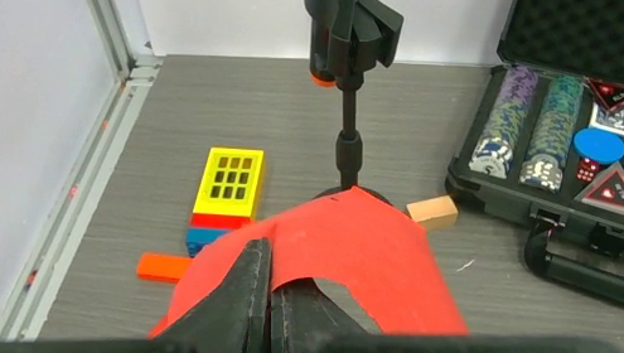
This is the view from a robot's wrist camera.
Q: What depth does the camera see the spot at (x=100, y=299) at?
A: 55.7 cm
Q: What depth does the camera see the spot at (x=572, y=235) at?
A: 55.7 cm
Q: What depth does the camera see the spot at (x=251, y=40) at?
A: 80.8 cm
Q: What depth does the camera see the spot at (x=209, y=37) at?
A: 81.1 cm
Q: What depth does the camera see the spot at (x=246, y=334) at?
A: 8.1 cm
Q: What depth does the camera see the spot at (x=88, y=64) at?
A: 76.7 cm
